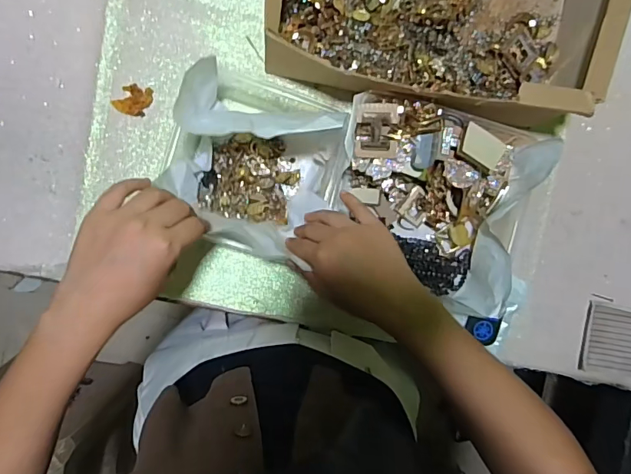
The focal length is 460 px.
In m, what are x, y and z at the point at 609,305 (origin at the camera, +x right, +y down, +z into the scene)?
(0.343, 0.080, 0.542)

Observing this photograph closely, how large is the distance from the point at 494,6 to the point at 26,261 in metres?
0.588

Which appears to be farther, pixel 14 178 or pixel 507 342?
pixel 507 342

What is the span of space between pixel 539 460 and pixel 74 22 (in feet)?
1.949

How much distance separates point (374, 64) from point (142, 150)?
0.267m

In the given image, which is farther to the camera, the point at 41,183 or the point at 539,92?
the point at 41,183

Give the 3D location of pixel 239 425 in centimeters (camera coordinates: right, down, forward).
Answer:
(-5.0, 12.2, 29.3)

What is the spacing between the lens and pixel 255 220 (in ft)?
1.593

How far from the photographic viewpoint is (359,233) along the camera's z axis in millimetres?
387

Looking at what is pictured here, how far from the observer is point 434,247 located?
0.523 m

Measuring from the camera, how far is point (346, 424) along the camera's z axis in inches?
12.99

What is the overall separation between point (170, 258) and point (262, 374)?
0.139 metres

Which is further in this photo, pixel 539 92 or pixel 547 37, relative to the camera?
pixel 547 37

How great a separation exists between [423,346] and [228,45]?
371 mm

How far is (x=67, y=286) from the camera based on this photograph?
0.317m

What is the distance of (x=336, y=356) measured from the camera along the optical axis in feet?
1.463

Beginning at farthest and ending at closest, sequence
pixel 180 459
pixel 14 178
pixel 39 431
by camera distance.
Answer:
pixel 14 178 → pixel 39 431 → pixel 180 459

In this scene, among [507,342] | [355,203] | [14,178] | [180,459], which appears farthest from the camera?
[507,342]

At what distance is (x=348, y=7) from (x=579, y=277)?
1.342 ft

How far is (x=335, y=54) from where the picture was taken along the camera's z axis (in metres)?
0.485

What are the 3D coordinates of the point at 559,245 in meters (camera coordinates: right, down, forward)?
(0.290, 0.010, 0.548)

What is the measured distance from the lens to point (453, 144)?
45.5 centimetres

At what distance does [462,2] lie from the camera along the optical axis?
1.644 ft
